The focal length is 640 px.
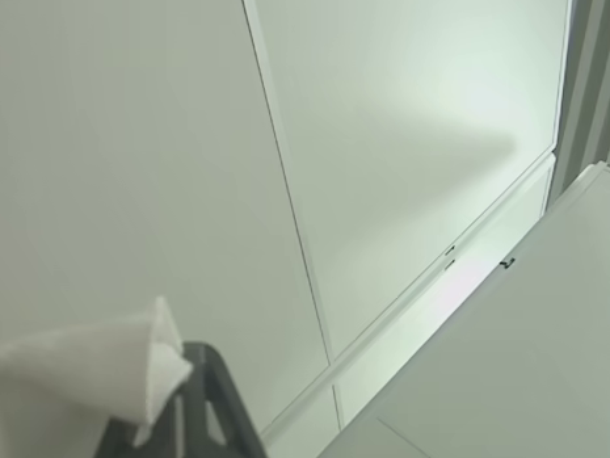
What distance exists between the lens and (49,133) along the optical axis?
0.665m

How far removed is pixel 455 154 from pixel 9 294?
88.3cm

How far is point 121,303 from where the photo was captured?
80.5 centimetres

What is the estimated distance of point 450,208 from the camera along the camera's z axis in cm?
135.8

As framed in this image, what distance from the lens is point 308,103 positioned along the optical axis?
0.930 metres

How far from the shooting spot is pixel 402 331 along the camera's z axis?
138.1 centimetres

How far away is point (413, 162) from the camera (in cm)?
119.4

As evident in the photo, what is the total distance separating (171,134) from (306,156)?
0.793 ft

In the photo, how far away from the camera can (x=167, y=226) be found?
83.8 centimetres

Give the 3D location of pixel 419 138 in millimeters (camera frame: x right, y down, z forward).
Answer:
(187, -150, 1175)

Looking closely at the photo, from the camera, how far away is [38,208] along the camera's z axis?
0.684m

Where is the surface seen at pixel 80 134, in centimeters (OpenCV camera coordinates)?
(-24.5, -10.5, 69.5)

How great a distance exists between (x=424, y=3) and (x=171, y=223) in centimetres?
51.0

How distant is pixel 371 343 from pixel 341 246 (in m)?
0.290

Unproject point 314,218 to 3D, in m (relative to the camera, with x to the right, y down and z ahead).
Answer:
(0.012, -0.015, 1.035)

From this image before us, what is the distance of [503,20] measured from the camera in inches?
48.55
